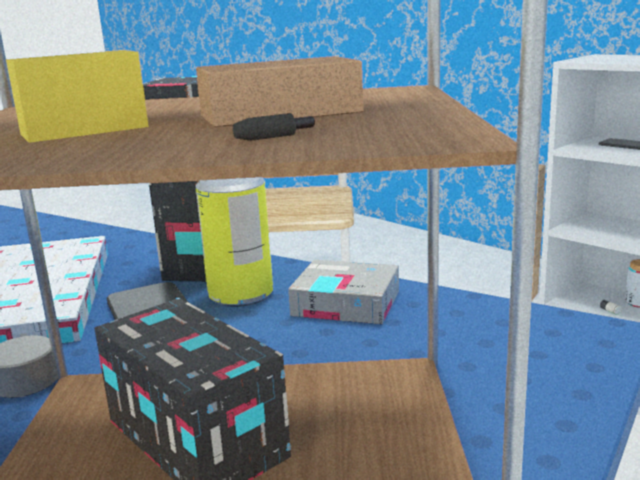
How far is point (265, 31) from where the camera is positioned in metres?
3.79

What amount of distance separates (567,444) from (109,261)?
56.3 cm

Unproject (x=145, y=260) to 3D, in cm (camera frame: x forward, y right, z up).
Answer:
(80.9, -20.7, -2.4)

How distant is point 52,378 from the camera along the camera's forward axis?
54.6cm

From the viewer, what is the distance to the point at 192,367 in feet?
1.31

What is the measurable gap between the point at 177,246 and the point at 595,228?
1.44m

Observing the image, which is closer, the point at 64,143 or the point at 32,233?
the point at 64,143

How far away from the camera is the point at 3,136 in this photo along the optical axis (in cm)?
36.0

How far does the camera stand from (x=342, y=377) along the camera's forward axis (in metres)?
0.52

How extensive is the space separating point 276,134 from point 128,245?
597 mm

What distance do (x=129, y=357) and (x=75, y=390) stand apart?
0.13 meters

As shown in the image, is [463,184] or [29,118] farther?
[463,184]

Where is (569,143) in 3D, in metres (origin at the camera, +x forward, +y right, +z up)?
(1.839, 0.672, 0.260)

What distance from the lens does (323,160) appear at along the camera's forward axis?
0.873ft

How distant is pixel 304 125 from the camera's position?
0.32 metres

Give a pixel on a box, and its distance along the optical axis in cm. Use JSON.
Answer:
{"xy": [195, 393], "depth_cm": 37.3}

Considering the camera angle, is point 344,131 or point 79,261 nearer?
point 344,131

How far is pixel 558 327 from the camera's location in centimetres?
59.5
